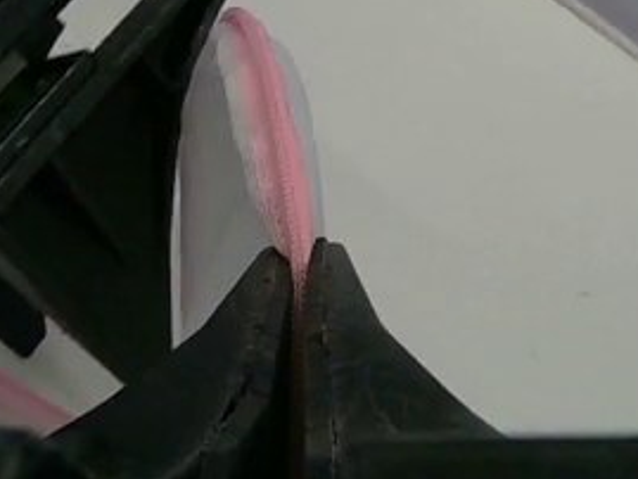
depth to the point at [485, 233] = 48.0 cm
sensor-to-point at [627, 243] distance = 50.3 cm
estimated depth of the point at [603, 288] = 48.0 cm
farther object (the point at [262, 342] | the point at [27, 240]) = The point at [27, 240]
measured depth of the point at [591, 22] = 60.5 cm
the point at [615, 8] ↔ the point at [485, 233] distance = 22.8 cm
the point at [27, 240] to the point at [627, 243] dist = 36.2 cm
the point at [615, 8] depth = 60.9 cm
